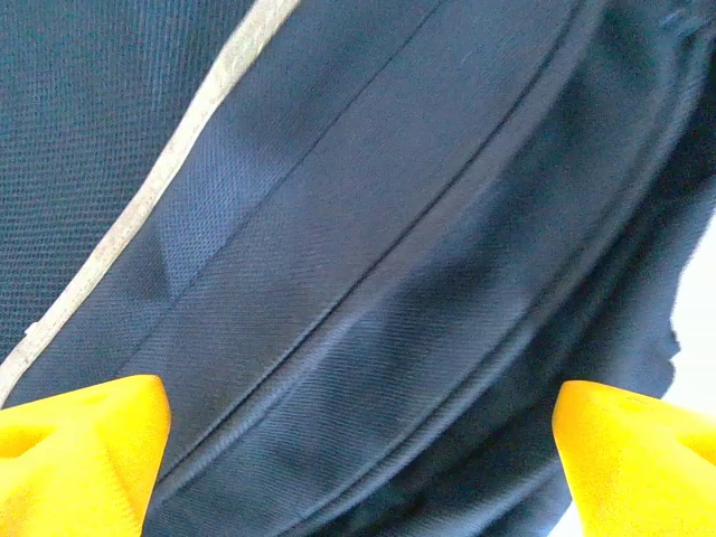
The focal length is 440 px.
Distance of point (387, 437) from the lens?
about 0.114 metres

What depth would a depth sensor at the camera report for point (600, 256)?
about 0.113 metres

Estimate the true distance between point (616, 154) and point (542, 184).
about 0.020 metres

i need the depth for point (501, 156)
about 0.104 metres

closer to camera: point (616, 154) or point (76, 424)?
point (76, 424)

